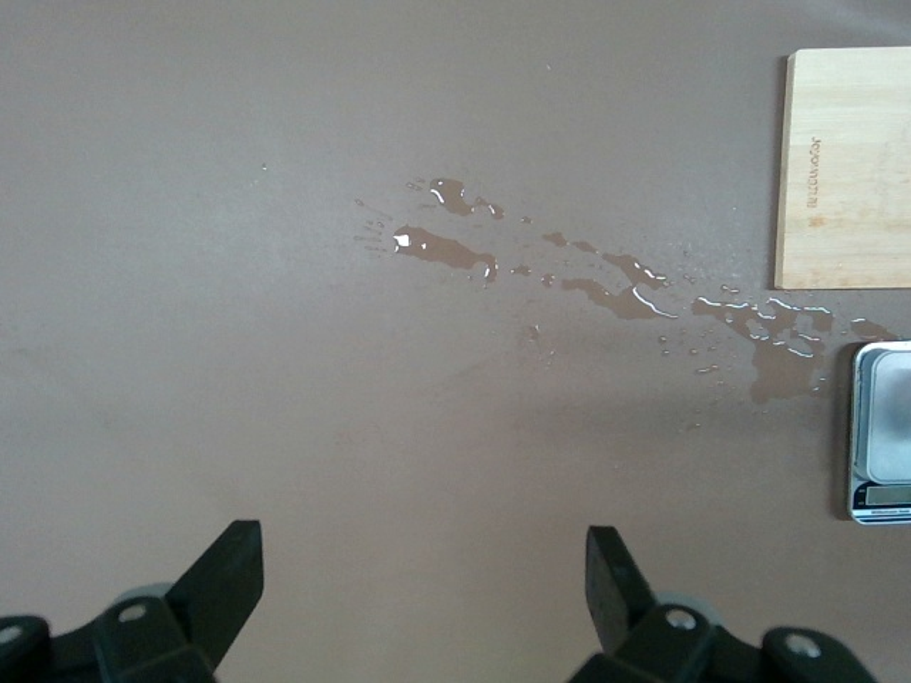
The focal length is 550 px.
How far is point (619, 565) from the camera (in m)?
0.125
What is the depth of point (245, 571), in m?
0.139
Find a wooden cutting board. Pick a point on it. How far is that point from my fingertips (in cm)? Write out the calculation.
Where the fingertips would meet: at (425, 556), depth ~ 16.4 cm
Wooden cutting board: at (846, 143), depth ~ 56.1 cm
Ahead = object depth - fingertip depth = 56.1 - 16.4 = 39.7 cm
Right of the fingertips ~ 40.7 cm
Down from the fingertips ~ -27.2 cm
Total distance = sqrt(ahead**2 + right**2 + down**2) = sqrt(39.7**2 + 40.7**2 + (-27.2)**2) = 63.0 cm
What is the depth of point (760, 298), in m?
0.594
